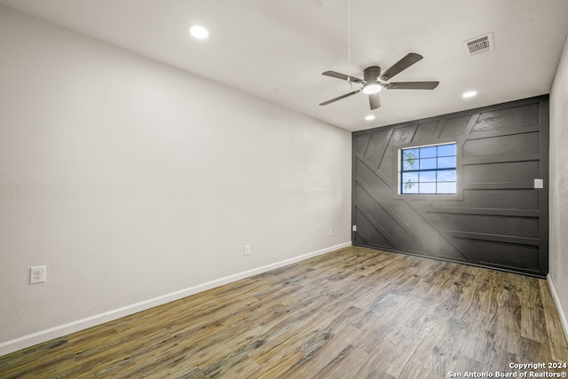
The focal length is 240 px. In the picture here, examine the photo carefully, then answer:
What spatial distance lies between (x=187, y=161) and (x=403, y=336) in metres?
2.75

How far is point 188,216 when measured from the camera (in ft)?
9.07

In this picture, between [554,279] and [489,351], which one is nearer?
[489,351]

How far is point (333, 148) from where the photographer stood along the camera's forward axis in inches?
194

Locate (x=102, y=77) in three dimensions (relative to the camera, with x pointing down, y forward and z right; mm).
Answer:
(-1052, 2219, -1707)

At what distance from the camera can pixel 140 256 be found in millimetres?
2412

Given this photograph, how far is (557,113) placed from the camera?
8.49ft

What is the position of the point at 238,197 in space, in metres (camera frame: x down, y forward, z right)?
(0.11, 3.24, -0.63)

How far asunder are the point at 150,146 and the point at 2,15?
4.38 feet

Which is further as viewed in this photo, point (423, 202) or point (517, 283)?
point (423, 202)

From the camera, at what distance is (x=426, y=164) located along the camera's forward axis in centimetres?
452

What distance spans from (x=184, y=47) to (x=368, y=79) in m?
1.94

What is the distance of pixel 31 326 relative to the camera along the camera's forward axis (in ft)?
6.14

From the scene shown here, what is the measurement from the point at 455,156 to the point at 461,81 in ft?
5.16

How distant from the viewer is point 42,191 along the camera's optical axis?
6.34ft

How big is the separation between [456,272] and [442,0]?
351cm

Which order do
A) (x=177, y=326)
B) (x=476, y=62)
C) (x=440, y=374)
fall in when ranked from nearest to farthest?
1. (x=440, y=374)
2. (x=177, y=326)
3. (x=476, y=62)

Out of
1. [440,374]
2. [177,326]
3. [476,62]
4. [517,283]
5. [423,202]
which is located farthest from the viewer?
[423,202]

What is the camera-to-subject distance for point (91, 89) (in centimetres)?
216

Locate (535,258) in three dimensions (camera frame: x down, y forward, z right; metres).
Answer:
(0.99, 3.37, 3.59)

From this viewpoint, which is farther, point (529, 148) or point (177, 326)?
point (529, 148)

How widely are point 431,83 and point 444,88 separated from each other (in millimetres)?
1094

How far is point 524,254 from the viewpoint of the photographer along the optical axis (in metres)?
3.46
